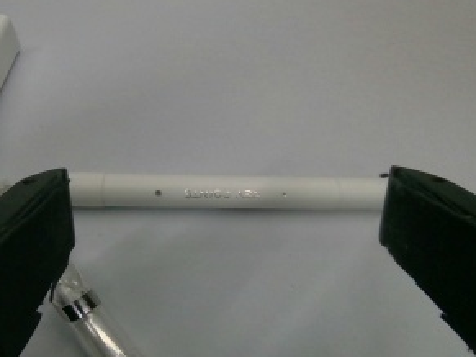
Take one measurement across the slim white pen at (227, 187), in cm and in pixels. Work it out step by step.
Real size: about 1.3 cm
Endpoints: (227, 208), (228, 175)
Size in the image = sqrt((228 - 227)^2 + (208 - 175)^2) = 33 px
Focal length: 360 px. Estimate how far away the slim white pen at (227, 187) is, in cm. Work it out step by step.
Distance = focal length * real size / size in the image = 360 * 1.3 / 33 = 14.2 cm
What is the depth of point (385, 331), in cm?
12.2
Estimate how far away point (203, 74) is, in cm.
18.1
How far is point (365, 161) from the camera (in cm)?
16.1
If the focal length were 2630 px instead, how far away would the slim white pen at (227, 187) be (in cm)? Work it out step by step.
Distance = focal length * real size / size in the image = 2630 * 1.3 / 33 = 103.6 cm
